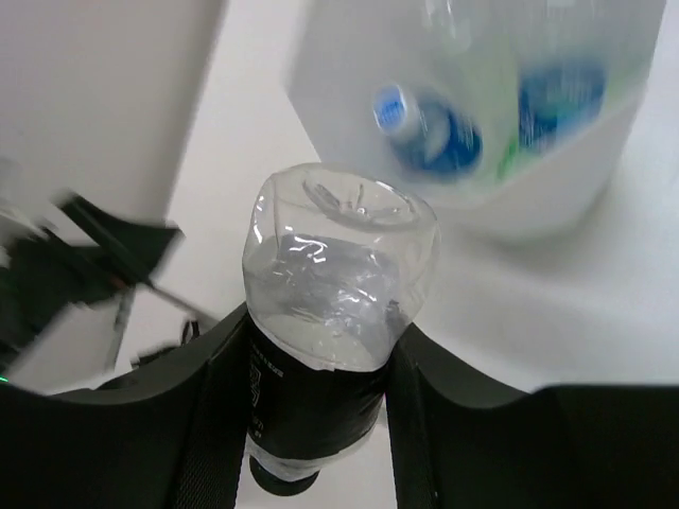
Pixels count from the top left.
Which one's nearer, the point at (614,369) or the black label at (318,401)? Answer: The black label at (318,401)
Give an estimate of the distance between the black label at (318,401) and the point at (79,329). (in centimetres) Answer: 85.8 centimetres
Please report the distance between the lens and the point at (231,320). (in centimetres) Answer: 12.0 centimetres
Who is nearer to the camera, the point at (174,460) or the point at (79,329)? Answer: The point at (174,460)
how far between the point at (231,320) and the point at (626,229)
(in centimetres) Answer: 42.4 centimetres
